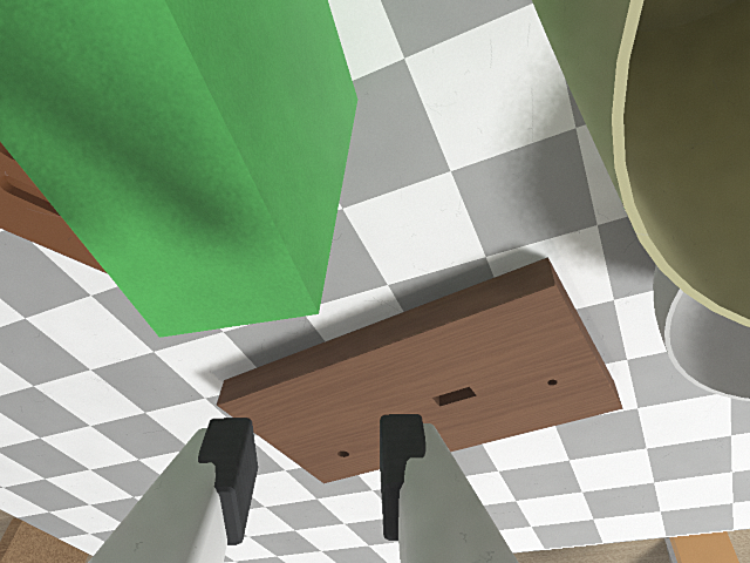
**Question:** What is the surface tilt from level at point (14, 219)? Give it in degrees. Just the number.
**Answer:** 0

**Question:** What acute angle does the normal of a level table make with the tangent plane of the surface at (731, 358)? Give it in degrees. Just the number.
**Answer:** 13

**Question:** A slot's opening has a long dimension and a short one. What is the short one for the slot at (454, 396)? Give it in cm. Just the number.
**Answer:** 1

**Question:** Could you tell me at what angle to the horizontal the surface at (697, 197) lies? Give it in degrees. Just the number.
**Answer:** 90

